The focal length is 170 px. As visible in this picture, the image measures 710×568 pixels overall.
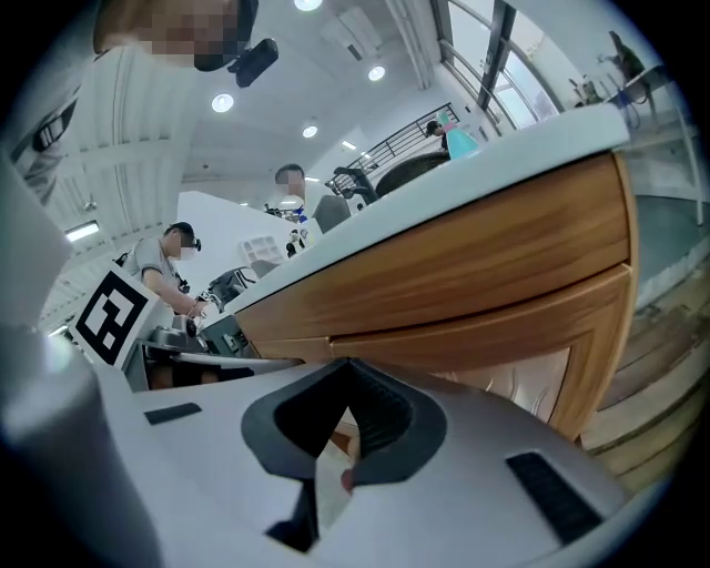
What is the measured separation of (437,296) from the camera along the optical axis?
0.343 ft

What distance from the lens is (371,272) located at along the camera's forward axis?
12.2 cm

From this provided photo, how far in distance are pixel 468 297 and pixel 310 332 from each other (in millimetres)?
168

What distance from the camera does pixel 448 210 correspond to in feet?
0.27

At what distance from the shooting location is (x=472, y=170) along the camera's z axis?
0.216 ft

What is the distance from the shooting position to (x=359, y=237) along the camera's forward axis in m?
0.11

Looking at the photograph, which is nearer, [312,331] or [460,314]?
[460,314]

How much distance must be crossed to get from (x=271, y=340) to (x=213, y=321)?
813mm

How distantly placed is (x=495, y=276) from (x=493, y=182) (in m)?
0.05

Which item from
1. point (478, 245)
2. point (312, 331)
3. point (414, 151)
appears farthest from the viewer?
point (414, 151)

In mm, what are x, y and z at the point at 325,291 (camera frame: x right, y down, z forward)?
(-24, 11, 152)

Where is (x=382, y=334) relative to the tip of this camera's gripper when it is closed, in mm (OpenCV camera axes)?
(34, -4, 38)

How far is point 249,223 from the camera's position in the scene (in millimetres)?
3848

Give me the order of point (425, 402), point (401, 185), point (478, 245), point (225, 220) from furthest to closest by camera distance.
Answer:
point (225, 220) → point (401, 185) → point (478, 245) → point (425, 402)

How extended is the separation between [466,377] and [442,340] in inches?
2.00

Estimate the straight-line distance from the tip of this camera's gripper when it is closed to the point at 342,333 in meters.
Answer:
0.06

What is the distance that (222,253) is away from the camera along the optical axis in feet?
9.94

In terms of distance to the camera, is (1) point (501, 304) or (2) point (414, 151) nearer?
(1) point (501, 304)

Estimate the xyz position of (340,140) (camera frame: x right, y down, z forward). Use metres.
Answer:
(-0.451, -5.272, 5.272)

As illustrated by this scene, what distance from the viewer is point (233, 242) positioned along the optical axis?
3.34 meters

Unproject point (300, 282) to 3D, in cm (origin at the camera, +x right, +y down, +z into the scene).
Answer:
(-5.2, 0.3, 16.4)

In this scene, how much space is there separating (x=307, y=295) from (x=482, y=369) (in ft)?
0.56

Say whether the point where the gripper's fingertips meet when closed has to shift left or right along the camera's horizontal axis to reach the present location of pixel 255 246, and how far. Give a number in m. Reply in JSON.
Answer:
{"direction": "left", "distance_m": 2.382}

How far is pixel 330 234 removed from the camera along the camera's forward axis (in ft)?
0.41

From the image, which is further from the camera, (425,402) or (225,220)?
(225,220)

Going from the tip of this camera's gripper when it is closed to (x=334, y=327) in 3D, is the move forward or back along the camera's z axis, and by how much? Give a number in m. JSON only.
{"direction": "forward", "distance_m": 0.062}
